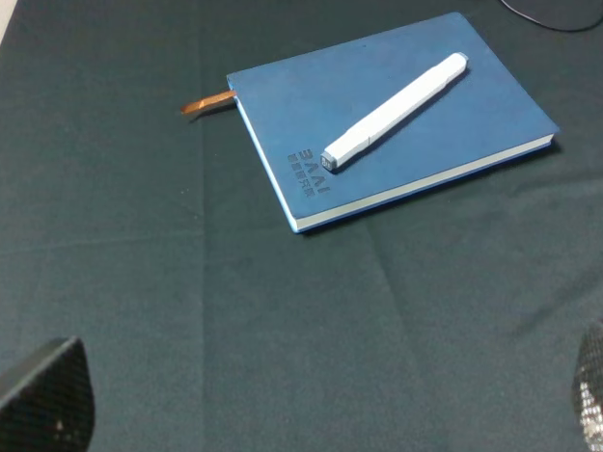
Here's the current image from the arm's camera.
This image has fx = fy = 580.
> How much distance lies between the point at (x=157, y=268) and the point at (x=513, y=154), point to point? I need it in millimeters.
Around 261 mm, point to point.
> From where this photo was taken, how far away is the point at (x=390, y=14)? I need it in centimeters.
Its depth is about 53.5 cm.
